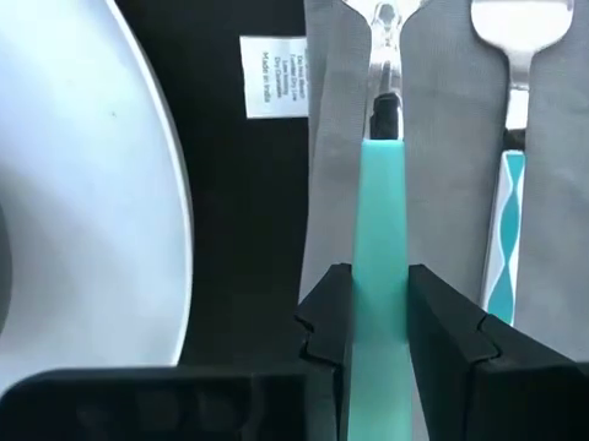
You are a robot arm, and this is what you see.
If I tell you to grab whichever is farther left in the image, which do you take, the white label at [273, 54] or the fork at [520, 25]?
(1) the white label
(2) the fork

1

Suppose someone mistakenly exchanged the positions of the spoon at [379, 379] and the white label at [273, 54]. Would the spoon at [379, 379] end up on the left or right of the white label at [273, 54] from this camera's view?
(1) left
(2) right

1

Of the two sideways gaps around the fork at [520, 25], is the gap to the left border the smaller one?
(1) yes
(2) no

2

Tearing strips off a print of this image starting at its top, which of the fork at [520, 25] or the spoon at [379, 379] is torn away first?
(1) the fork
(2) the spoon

1

